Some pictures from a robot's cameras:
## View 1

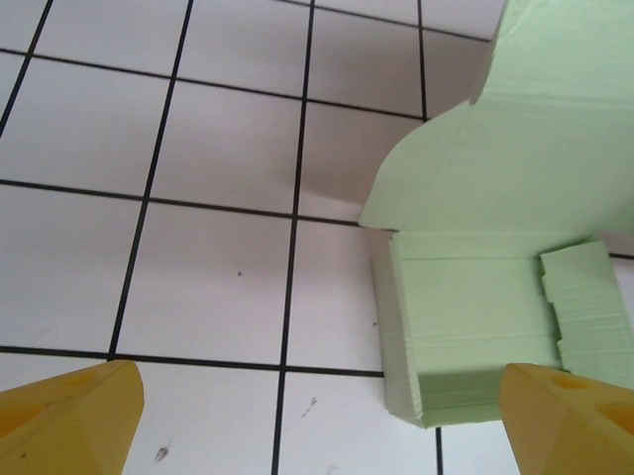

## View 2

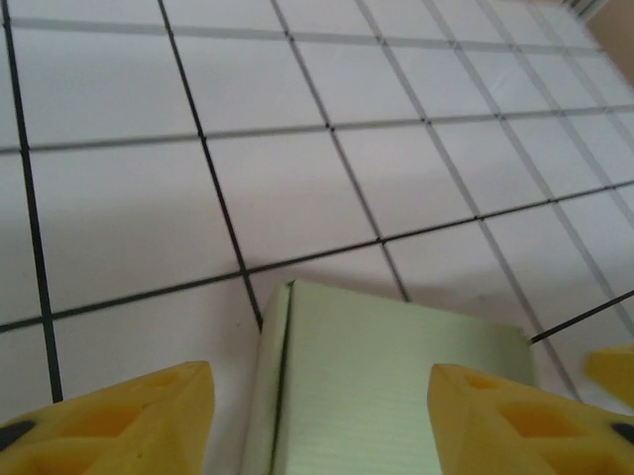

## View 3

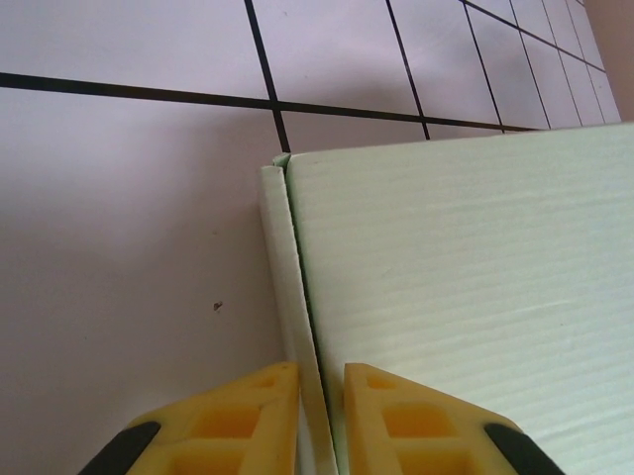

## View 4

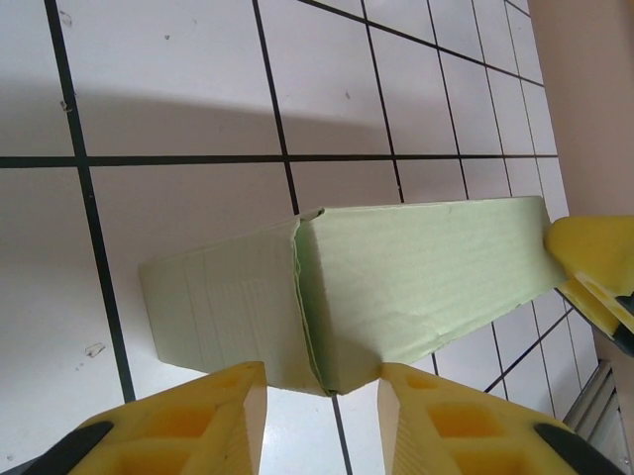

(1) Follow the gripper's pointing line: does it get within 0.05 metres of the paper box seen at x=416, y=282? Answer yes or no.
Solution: yes
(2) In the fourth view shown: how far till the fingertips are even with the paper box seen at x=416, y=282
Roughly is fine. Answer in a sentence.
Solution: The forward distance from the fingertips along the approach axis to the paper box seen at x=416, y=282 is 0.02 metres.
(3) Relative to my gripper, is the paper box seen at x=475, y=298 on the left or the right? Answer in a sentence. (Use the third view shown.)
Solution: To grasp the paper box seen at x=475, y=298, the jaws have to slide right.
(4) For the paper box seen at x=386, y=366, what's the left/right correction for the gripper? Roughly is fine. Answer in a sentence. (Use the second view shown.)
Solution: With respect to the gripper tips, the lateral displacement of the paper box seen at x=386, y=366 is 0.03 metres to the right.
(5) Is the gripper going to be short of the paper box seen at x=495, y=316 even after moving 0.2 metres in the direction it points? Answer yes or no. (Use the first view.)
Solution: no
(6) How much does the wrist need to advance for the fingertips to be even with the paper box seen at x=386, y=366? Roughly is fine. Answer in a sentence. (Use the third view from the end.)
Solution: The paper box seen at x=386, y=366 lies ahead of the gripper tips, along the gripper axis, by 0.07 metres.
